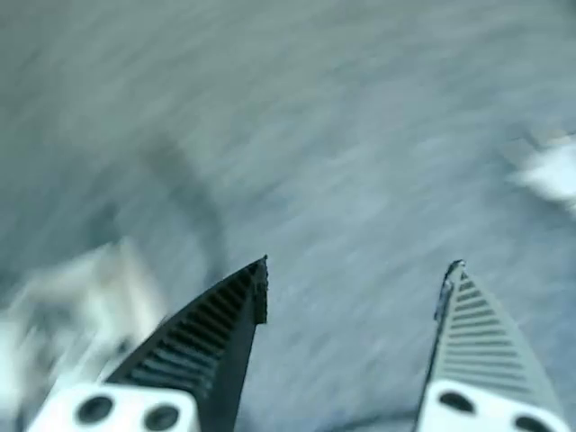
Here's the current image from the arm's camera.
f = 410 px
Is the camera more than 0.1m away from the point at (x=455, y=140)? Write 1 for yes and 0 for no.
1
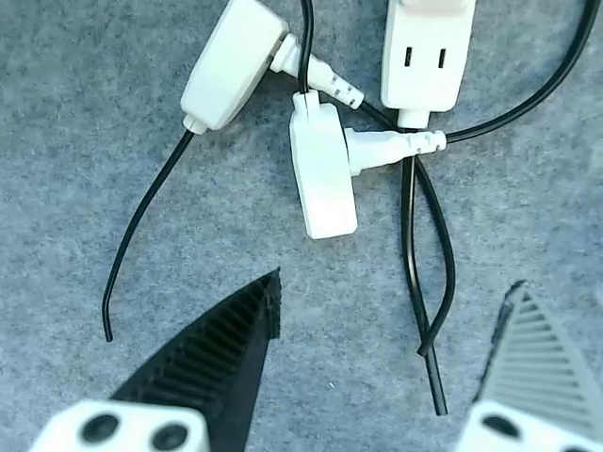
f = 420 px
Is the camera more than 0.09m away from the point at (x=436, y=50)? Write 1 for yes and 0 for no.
1
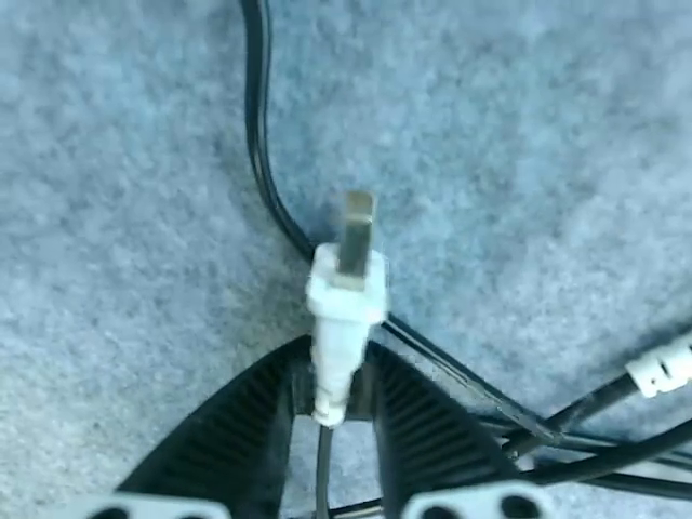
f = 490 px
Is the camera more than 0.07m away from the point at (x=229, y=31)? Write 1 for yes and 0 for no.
1
